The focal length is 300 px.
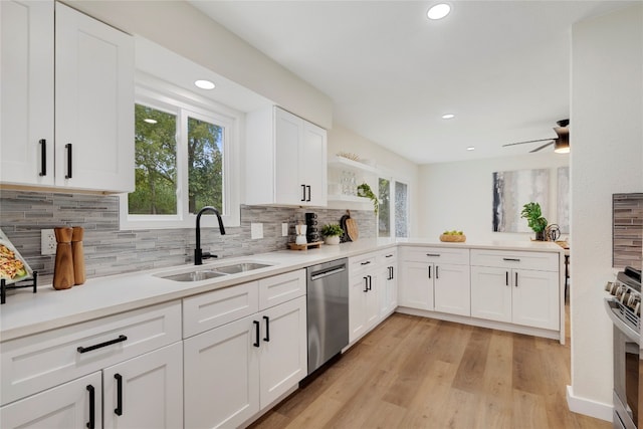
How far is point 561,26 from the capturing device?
78.7 inches

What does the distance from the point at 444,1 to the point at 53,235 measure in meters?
2.42

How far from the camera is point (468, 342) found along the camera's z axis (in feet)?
9.79

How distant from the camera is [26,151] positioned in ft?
3.94

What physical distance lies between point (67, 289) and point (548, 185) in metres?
7.07

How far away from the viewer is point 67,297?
1234 millimetres

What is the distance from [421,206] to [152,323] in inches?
269

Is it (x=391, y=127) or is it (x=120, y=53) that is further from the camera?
(x=391, y=127)

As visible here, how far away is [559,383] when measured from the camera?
7.36 feet

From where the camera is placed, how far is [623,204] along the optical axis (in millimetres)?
1775

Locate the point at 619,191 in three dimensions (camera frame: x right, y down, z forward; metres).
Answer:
(1.78, -0.14, 1.82)

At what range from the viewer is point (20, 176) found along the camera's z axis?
3.87 ft

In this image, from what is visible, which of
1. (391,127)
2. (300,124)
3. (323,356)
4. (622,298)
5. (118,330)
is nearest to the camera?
(118,330)

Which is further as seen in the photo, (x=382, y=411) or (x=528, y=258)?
(x=528, y=258)

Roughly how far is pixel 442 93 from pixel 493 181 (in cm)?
409

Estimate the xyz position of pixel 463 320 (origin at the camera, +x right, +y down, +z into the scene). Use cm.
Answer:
(162, 122, 347)

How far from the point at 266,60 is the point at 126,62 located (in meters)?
1.07

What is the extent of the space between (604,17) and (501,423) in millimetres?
2547

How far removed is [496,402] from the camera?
79.9 inches

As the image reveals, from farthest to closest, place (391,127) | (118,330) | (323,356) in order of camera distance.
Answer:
(391,127) > (323,356) > (118,330)

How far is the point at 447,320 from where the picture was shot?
140 inches

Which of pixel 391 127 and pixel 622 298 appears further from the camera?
pixel 391 127

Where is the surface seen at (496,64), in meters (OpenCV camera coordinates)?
(1.44, -1.23, 2.49)
